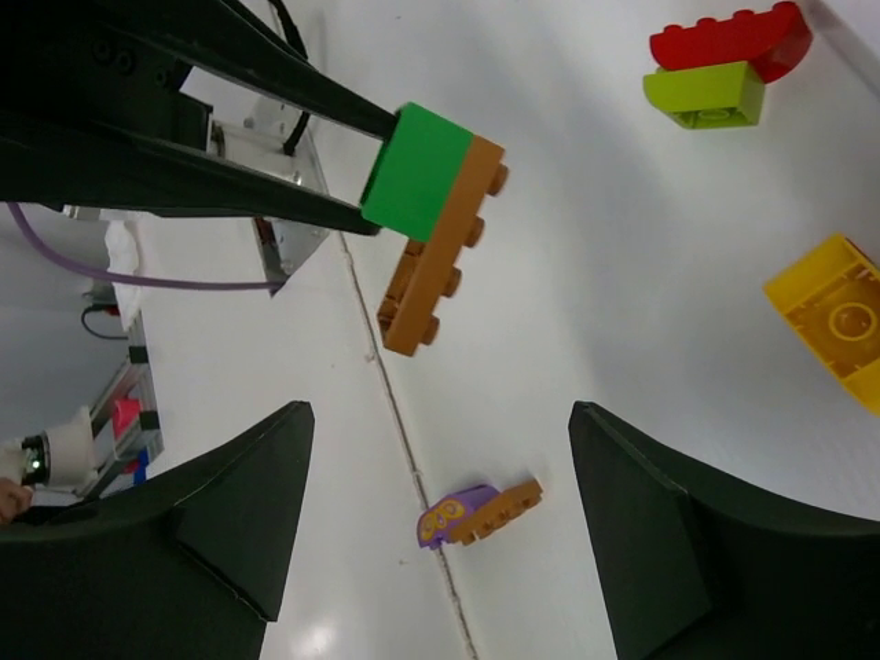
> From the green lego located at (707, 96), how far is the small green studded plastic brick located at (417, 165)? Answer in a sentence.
The straight-line distance between the green lego located at (707, 96) and the small green studded plastic brick located at (417, 165) is 0.174 metres.
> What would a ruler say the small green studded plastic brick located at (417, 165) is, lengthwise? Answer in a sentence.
The longest visible dimension of the small green studded plastic brick located at (417, 165) is 0.031 metres.
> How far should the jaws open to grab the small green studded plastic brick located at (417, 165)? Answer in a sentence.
Edge to edge, the small green studded plastic brick located at (417, 165) spans 0.020 metres.
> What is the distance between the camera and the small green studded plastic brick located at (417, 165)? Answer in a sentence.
The distance between the lens and the small green studded plastic brick located at (417, 165) is 0.139 metres.
